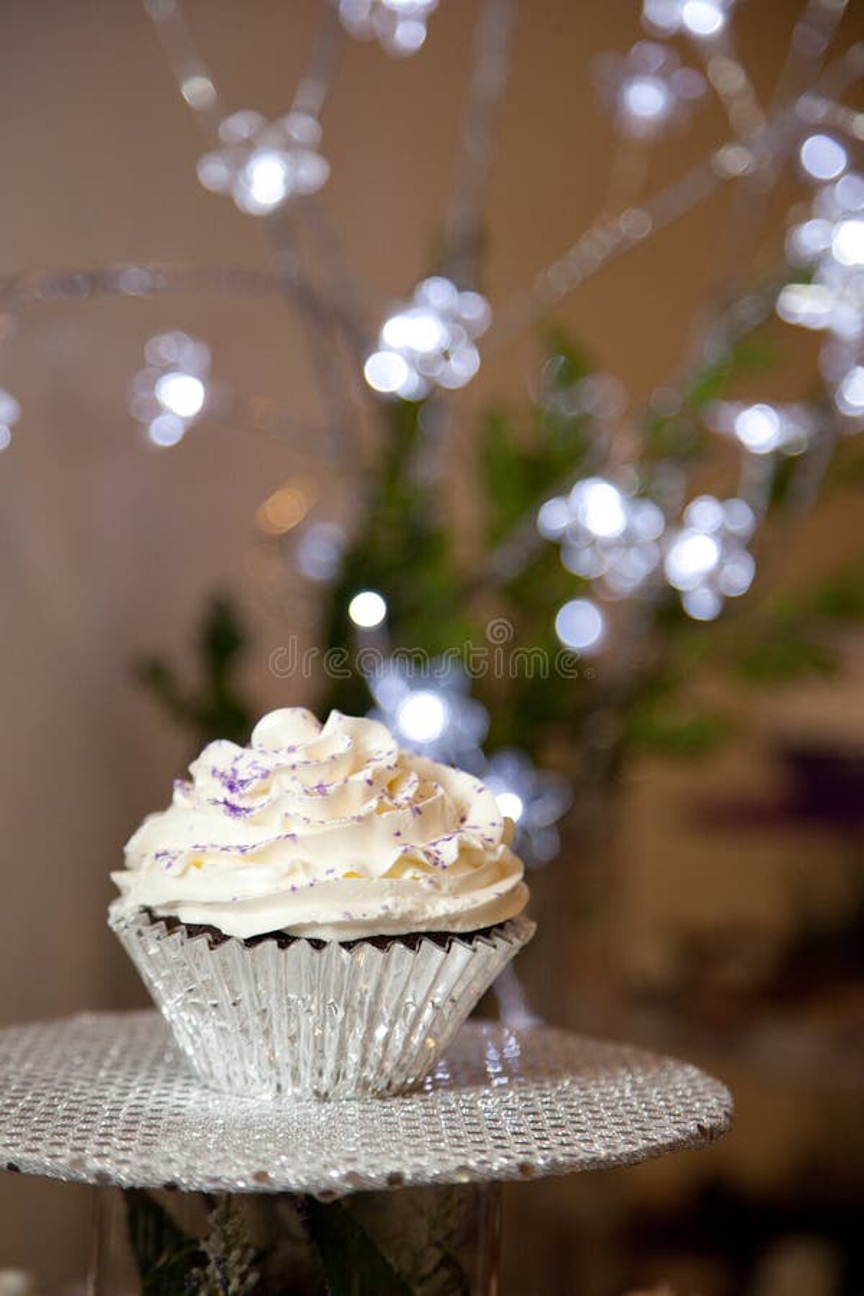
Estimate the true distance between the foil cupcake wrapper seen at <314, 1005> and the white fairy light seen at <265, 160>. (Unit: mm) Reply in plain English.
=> The estimated distance from the white fairy light seen at <265, 160> to the foil cupcake wrapper seen at <314, 1005> is 293mm.
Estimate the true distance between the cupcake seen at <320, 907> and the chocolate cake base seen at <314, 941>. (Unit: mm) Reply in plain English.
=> The estimated distance from the chocolate cake base seen at <314, 941> to the cupcake seen at <320, 907> is 6mm.
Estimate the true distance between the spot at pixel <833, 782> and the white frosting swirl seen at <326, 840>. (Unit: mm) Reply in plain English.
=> The estimated distance from the white frosting swirl seen at <326, 840> to the spot at pixel <833, 782> is 493mm.
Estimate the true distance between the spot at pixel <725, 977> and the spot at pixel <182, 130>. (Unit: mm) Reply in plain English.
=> The estimated distance from the spot at pixel <182, 130> to the spot at pixel <725, 977> is 360mm.
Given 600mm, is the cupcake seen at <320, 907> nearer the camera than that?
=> Yes.
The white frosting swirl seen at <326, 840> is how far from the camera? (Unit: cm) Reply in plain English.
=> Relative to the camera, the white frosting swirl seen at <326, 840> sits at a depth of 38.2cm.
